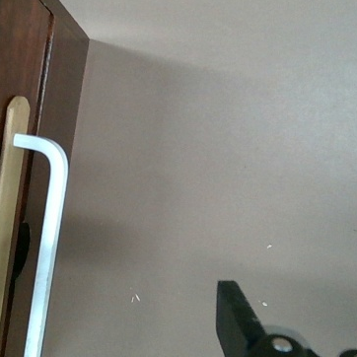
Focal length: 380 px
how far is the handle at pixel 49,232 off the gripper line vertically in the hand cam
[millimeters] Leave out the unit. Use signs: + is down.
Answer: -15
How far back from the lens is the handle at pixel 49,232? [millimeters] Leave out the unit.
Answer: 214
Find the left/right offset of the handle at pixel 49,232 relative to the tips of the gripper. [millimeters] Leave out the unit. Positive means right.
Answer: -34
